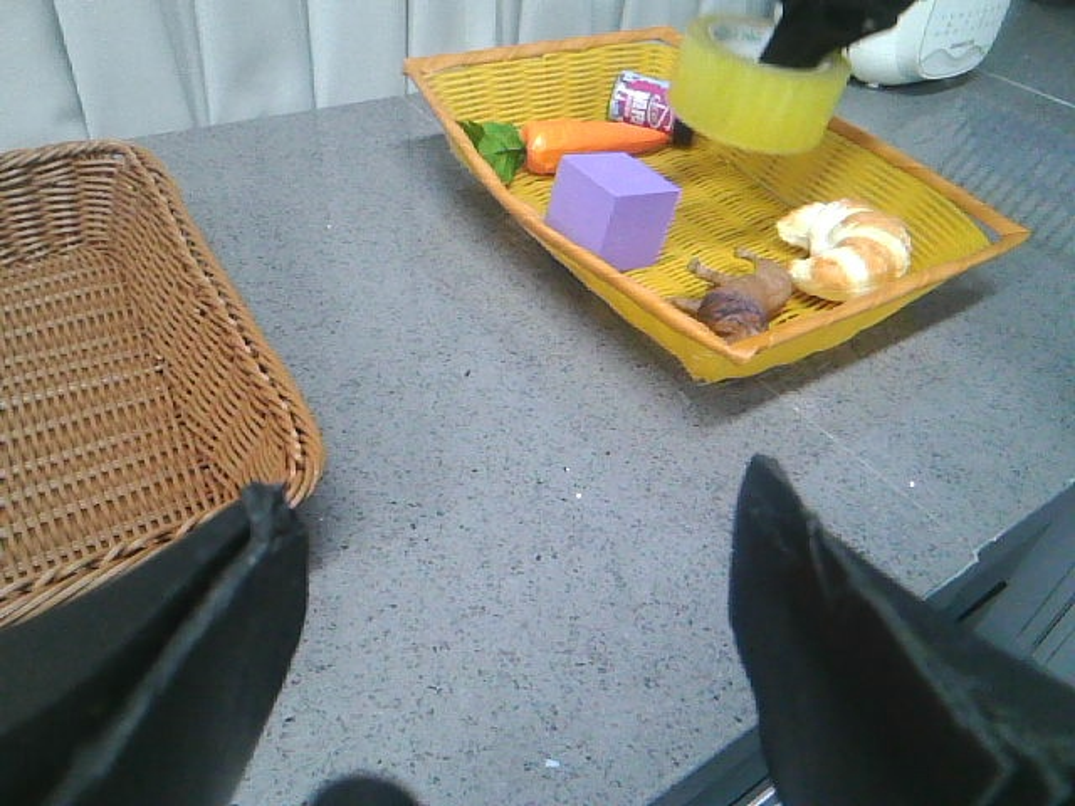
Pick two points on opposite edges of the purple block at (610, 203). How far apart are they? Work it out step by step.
Actual size ~ 8.4 cm
Edges: (559, 171), (664, 237)
Apparent size = sqrt((664 - 559)**2 + (237 - 171)**2) = 124 px
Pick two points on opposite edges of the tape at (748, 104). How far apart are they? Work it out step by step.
Actual size ~ 10.3 cm
Edges: (679, 52), (828, 120)
Apparent size = sqrt((828 - 679)**2 + (120 - 52)**2) = 164 px
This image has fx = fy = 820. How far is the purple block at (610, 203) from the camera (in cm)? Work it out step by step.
Depth = focal length * actual size / apparent size = 820 * 8.4 / 124 = 55.5 cm
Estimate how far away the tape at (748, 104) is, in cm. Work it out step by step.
Depth = focal length * actual size / apparent size = 820 * 10.3 / 164 = 51.5 cm
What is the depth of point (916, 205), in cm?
59.9
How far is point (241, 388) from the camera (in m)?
0.39
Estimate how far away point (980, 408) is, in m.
0.50
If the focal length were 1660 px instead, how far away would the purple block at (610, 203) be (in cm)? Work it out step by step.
Depth = focal length * actual size / apparent size = 1660 * 8.4 / 124 = 112.5 cm
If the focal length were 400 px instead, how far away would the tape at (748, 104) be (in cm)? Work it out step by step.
Depth = focal length * actual size / apparent size = 400 * 10.3 / 164 = 25.1 cm
